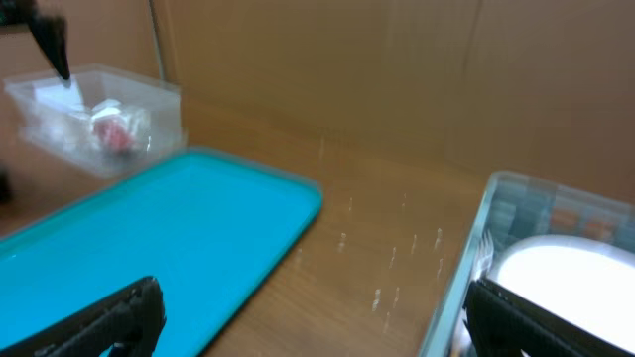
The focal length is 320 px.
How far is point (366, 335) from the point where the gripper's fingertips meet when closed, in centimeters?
25.5

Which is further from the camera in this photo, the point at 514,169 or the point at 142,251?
the point at 514,169

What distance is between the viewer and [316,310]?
13.23 inches

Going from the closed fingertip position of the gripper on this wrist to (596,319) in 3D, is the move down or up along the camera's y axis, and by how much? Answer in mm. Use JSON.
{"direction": "down", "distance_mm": 67}

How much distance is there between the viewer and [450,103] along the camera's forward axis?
56.7cm

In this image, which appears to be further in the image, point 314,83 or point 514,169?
point 314,83

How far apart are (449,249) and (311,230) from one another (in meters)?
0.185

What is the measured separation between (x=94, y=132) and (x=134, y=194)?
0.415 feet

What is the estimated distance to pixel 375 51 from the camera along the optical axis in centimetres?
59.9

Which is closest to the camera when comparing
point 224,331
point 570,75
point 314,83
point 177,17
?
point 224,331

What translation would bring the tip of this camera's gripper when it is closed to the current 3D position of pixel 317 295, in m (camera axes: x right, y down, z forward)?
(0.003, 0.095, 0.259)

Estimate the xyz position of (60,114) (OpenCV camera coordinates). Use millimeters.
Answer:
(-442, -108, 553)

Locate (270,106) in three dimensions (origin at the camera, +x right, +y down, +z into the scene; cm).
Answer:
(-11.1, -17.7, 80.8)

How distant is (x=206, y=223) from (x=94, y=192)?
0.210 metres

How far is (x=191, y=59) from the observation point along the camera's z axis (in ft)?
2.930

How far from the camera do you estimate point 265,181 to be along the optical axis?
539 mm

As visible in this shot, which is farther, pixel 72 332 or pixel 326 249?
pixel 326 249

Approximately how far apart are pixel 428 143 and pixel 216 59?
0.575m

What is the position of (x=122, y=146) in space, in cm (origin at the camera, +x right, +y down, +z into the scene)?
(-32.7, -5.2, 54.4)

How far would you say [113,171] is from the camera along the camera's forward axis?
0.553 m

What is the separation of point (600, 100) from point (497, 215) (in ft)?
0.794

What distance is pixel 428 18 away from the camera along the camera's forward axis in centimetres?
52.7

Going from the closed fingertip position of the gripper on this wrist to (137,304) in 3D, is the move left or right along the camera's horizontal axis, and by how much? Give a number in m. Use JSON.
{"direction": "left", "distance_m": 0.045}

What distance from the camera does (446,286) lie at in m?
0.367

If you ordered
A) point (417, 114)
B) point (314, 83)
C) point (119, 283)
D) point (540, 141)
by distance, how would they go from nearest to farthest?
point (119, 283) < point (540, 141) < point (417, 114) < point (314, 83)

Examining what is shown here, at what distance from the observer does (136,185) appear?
0.511m

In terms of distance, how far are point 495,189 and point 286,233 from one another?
26.5cm
